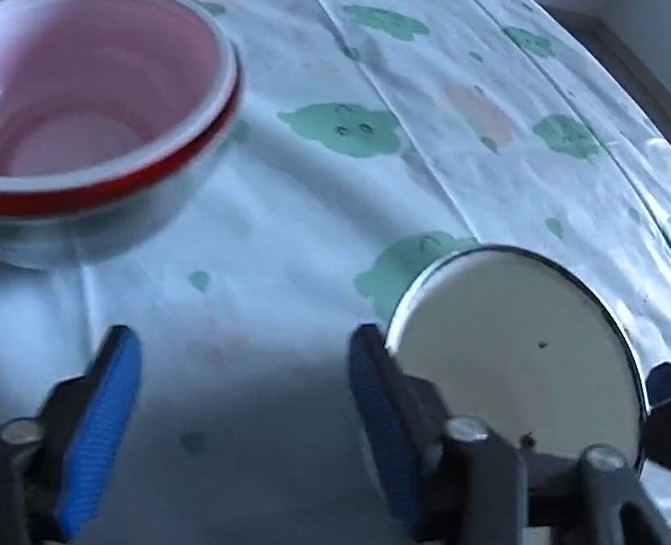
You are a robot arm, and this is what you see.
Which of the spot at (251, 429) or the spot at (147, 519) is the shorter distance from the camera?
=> the spot at (147, 519)
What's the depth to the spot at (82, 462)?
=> 7.2cm
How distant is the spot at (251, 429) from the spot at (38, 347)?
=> 7.7cm
